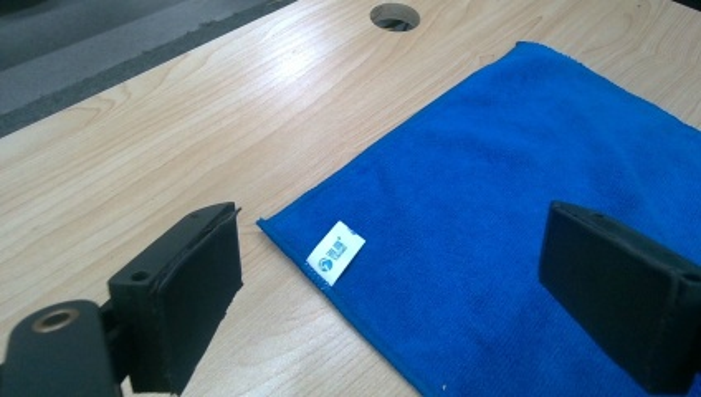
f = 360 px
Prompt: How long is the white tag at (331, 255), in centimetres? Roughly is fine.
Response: 3 cm

